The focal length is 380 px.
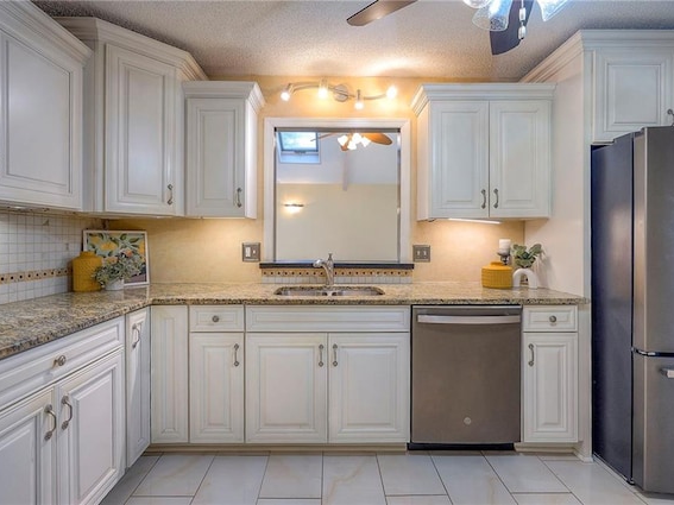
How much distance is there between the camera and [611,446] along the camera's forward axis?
196 cm

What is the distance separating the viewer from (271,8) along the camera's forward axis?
194 cm

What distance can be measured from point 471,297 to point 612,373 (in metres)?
0.79

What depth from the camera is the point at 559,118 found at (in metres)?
2.29

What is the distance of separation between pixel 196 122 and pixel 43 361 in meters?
1.58

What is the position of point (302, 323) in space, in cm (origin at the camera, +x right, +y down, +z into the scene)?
(-19, 39, 207)

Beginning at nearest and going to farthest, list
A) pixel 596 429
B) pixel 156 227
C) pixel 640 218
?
pixel 640 218 → pixel 596 429 → pixel 156 227

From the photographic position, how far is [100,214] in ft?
6.96

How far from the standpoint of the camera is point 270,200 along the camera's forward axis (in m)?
2.71

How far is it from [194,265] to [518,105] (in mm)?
2392

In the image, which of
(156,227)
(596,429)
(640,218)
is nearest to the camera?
(640,218)

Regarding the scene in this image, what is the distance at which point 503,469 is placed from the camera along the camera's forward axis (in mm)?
1987

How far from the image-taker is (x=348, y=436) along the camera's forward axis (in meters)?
2.08

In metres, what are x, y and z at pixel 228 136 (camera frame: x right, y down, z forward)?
(-0.67, -0.72, 2.35)

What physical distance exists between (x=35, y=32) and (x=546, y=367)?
2944 millimetres

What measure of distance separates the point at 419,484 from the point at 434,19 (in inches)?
94.1

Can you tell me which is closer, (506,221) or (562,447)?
(562,447)

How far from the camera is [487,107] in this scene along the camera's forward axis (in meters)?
2.35

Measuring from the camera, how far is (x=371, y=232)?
2.76m

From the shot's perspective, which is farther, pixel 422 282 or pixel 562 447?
pixel 422 282

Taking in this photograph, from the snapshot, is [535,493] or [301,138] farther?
[301,138]

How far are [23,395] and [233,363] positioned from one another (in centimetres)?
99

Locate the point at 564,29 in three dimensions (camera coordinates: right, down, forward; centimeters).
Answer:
(127, -125, 211)
